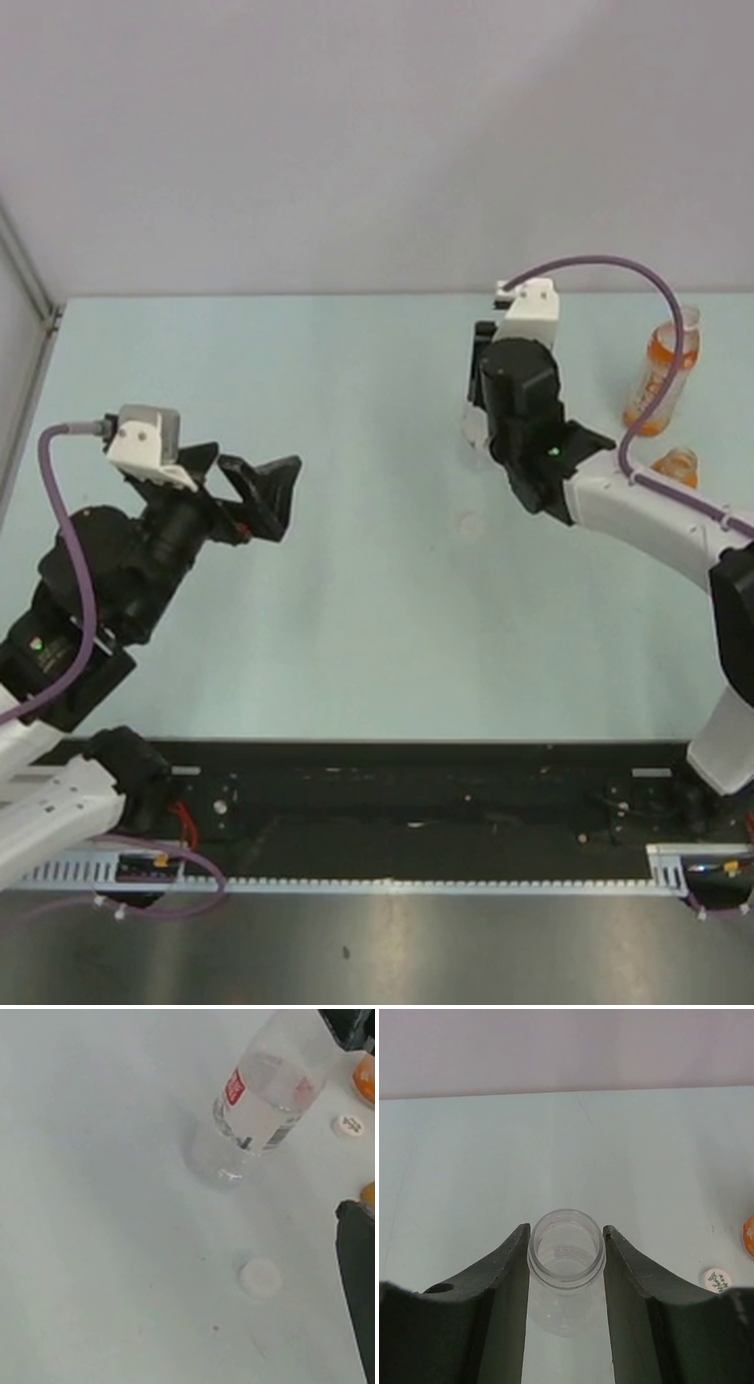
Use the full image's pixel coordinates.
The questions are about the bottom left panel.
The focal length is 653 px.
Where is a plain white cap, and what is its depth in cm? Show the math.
Position in the image: (260, 1276)
Edges: (244, 1262), (275, 1293)
Apparent span = √((275 − 244)² + (1293 − 1262)²) = 44 px
Real span ≈ 3.4 cm
Depth = focal length × real span / apparent span = 653 × 3.4 / 44 = 50.5 cm
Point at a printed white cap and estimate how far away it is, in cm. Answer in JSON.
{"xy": [349, 1124], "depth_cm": 66.5}
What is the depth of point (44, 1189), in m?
0.521
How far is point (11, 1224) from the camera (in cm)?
49.3
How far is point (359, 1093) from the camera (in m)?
0.707
